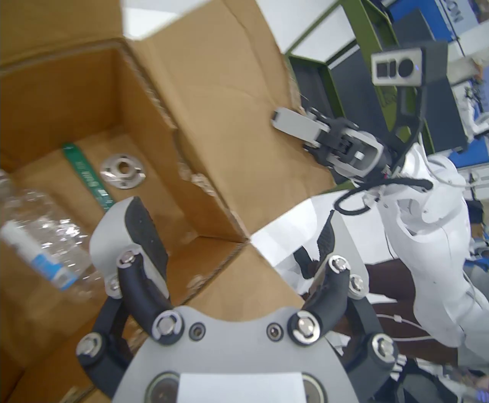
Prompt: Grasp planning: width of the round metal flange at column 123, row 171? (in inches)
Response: The round metal flange at column 123, row 171: about 2.2in.

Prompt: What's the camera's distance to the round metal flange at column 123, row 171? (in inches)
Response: The round metal flange at column 123, row 171 sits about 11.1in away.

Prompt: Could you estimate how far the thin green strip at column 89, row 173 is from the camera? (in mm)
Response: The camera is 257mm from the thin green strip at column 89, row 173.

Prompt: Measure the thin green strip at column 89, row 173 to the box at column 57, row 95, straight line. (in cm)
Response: Roughly 11.3cm.

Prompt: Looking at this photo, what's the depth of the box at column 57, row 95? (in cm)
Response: About 17.2cm from the camera.

